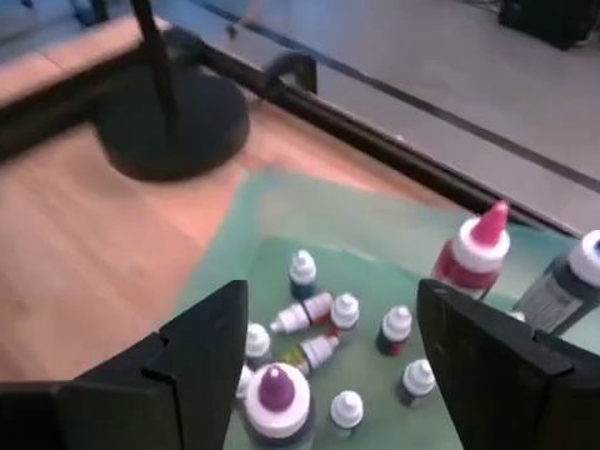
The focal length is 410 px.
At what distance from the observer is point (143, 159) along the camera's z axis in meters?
0.36

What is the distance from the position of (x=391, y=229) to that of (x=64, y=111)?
0.36 metres

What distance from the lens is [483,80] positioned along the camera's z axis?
199.6 cm

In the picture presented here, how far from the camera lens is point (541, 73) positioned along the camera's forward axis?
203.9 centimetres

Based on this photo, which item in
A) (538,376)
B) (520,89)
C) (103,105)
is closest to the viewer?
(538,376)

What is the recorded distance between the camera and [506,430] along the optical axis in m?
0.07

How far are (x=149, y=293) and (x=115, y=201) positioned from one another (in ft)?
0.35

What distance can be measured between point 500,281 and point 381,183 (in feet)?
0.44

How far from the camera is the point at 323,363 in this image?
0.28 m

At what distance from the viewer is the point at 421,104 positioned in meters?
1.86

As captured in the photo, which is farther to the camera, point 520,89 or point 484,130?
point 520,89

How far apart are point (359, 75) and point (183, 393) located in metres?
2.12

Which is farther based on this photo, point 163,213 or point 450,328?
point 163,213

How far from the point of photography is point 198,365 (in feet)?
0.22

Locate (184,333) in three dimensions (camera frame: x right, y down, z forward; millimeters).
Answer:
(-21, 20, 74)

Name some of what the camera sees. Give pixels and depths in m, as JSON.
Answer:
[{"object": "purple cap", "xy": [276, 399], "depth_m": 0.164}]

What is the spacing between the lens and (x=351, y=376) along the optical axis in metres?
0.27

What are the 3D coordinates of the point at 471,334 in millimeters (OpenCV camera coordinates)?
(33, 21, 78)
